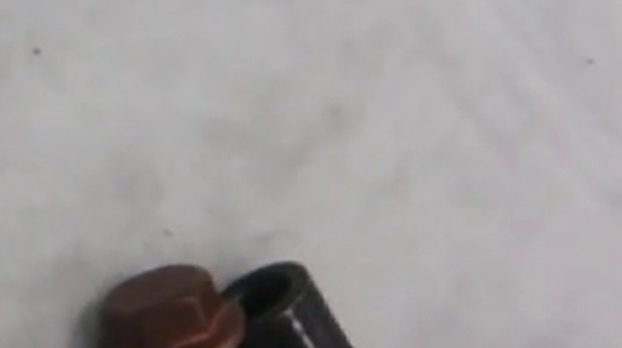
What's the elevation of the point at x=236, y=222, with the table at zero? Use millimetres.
About 0 mm

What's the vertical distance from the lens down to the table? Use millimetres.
About 121 mm

